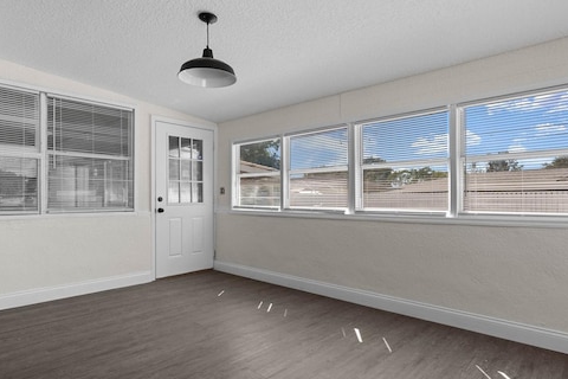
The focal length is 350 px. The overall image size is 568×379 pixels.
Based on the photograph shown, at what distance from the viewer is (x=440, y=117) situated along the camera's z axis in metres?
3.66

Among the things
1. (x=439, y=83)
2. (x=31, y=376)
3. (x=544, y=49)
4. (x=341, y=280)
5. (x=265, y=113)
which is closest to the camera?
(x=31, y=376)

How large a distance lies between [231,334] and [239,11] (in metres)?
2.82

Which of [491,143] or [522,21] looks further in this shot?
[491,143]

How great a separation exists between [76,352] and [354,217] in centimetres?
308

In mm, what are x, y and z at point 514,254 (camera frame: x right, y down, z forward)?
(2039, 573, 3102)

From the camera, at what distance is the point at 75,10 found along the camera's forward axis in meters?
3.00

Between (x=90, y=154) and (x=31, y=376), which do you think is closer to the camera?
(x=31, y=376)

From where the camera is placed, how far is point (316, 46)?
337 cm

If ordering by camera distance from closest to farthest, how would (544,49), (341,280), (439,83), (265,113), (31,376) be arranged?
1. (31,376)
2. (544,49)
3. (439,83)
4. (341,280)
5. (265,113)

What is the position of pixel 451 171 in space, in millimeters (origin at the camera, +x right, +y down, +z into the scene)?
(1685, -183, 3533)

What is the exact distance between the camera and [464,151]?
348 centimetres

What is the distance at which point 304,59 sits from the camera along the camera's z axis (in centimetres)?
364

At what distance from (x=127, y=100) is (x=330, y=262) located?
364 centimetres

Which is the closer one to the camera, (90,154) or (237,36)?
(237,36)

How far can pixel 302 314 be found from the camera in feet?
12.4

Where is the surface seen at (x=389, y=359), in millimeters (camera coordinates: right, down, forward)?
(828, 1330, 2715)

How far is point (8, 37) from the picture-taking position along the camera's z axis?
11.4ft

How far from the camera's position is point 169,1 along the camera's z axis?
2812 millimetres

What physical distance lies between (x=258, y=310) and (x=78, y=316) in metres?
1.91

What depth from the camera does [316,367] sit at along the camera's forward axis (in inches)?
102

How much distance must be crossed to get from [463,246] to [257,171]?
3.17 metres

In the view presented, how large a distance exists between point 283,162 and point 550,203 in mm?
3154
